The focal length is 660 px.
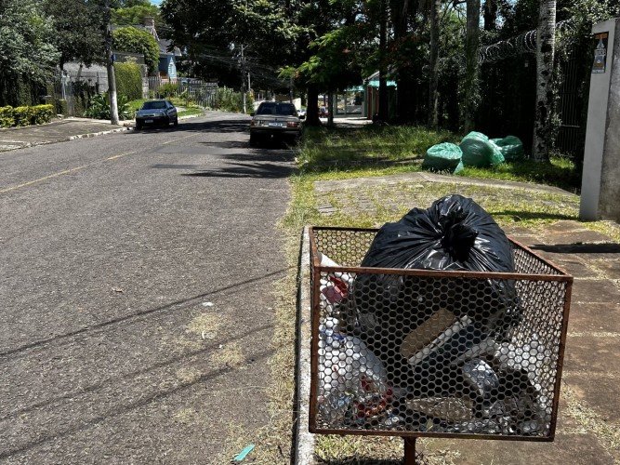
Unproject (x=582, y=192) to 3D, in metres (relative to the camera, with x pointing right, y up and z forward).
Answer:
(3.55, 0.53, 8.57)

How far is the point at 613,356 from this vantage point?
4260 mm

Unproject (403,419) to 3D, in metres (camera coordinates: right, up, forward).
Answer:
(0.37, -0.74, 2.61)

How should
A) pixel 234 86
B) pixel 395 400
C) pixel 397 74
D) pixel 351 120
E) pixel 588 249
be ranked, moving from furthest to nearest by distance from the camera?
pixel 351 120
pixel 234 86
pixel 397 74
pixel 588 249
pixel 395 400

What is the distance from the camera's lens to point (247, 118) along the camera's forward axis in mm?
47503

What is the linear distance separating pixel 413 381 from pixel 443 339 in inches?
8.5

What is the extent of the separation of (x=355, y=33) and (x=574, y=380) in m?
23.4

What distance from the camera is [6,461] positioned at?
3.21 meters

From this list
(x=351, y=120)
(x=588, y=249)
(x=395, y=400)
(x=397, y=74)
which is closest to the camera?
(x=395, y=400)

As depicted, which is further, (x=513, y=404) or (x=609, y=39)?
(x=609, y=39)

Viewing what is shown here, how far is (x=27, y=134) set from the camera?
82.6ft

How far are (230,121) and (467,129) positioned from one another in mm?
26302

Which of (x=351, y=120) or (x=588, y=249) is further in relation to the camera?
(x=351, y=120)

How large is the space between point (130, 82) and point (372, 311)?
2023 inches

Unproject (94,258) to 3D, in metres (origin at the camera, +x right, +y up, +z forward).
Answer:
(-2.26, -0.27, 6.89)

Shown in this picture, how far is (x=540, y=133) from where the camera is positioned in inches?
528

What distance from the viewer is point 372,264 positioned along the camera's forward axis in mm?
3150

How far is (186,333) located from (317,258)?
7.79ft

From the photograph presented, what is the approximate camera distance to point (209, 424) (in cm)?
360

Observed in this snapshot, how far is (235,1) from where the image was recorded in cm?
3039

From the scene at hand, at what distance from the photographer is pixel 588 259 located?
659 centimetres

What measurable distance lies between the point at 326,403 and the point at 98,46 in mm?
40724
